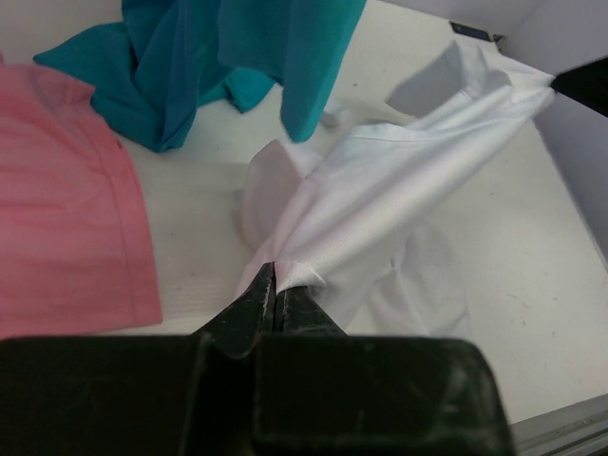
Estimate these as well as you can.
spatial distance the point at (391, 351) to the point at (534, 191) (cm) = 69.8
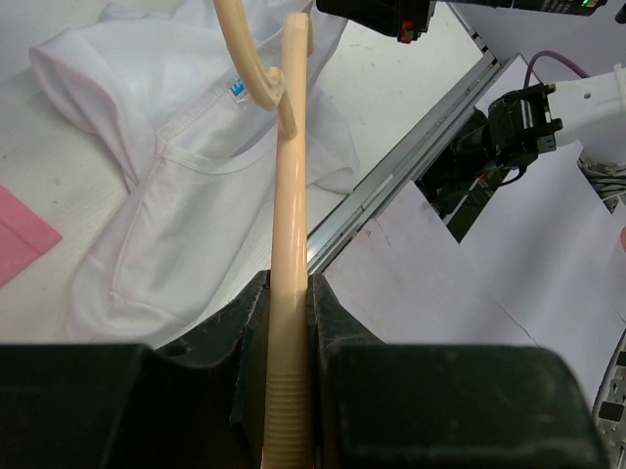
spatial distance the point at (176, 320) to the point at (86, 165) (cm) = 17.1
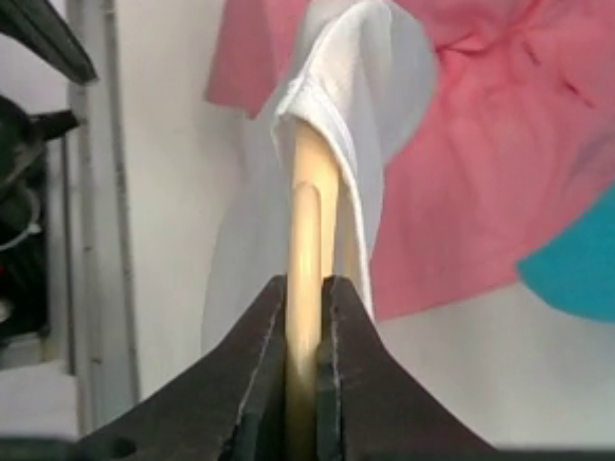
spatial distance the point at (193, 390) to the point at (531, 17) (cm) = 71.6
